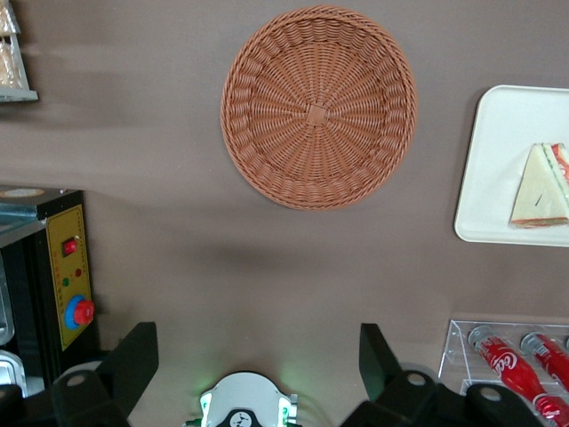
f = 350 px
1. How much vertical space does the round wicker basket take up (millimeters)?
57
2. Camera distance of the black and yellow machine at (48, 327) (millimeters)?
536
